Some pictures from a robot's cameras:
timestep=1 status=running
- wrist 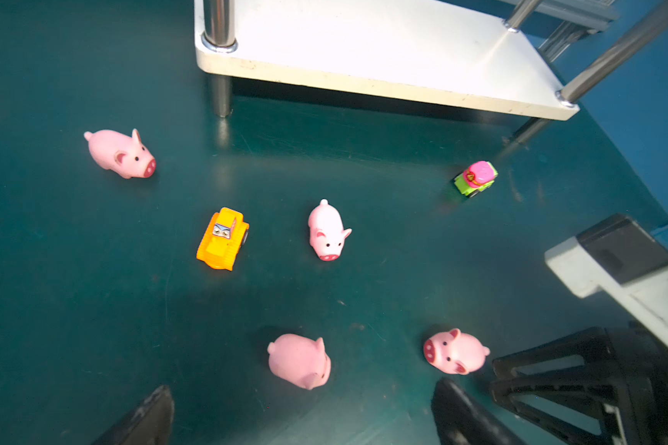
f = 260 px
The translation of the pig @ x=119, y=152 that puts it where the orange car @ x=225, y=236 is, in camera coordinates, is 0.09 m right, 0.06 m down and 0.01 m back.
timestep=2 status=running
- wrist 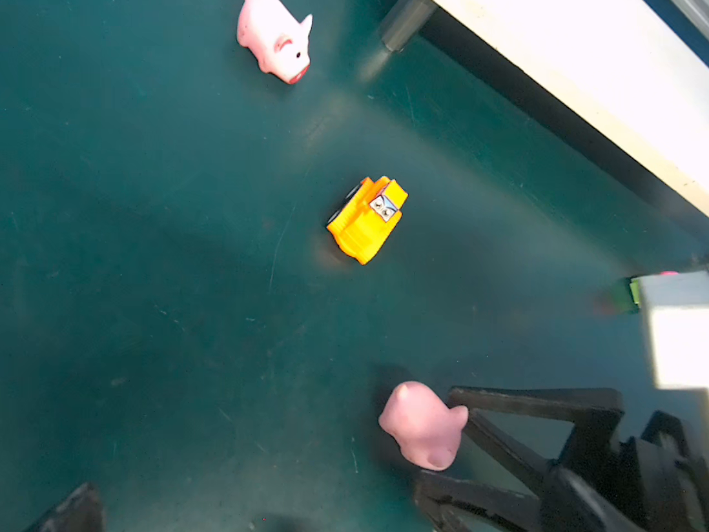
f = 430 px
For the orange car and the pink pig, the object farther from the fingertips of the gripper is the pink pig.
